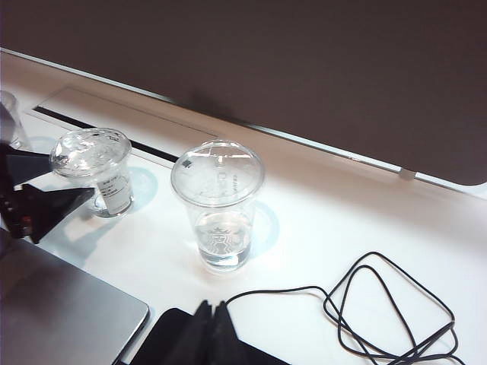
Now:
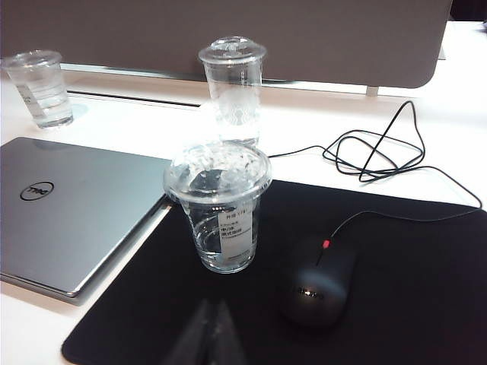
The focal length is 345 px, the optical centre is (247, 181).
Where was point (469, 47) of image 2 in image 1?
out of view
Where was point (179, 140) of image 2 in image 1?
[152, 235]
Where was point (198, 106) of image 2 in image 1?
[189, 165]
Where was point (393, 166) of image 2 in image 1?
[411, 343]
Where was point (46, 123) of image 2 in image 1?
hidden
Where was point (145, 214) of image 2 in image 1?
out of view
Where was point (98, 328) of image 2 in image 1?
out of view
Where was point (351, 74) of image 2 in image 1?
[383, 151]
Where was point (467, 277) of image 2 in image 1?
out of view
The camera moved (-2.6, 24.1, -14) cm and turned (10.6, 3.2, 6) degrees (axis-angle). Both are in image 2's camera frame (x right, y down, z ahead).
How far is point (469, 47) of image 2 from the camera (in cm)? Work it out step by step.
In image 1: out of view, so can't triangulate
Depth by eye: about 91.2 cm
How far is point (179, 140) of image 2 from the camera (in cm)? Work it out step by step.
In image 1: (152, 235)
Lens distortion: small
Corrected for the turn = (152, 235) rotated by (-10.6, -3.2, -6) degrees = (136, 316)
Disparity in y = 316 - 140 = 176 px
Pixels from centre = 316 - 181 = 135 px
Depth = (focal length * move down - pixels from centre * move ahead) / disparity = (345 * 24.1 - 135 * (-14)) / 176 = (8314.5 - (-1890)) / 176 = 10204.5 / 176 = 58.0 cm
